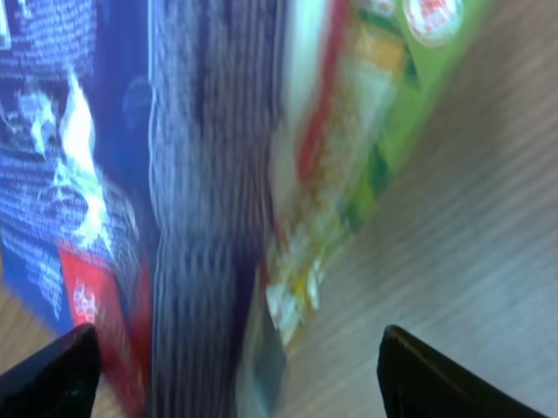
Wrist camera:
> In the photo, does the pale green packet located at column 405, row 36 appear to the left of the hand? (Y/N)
N.
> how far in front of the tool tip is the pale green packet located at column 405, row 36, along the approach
Roughly 3.5 cm ahead of the tips.
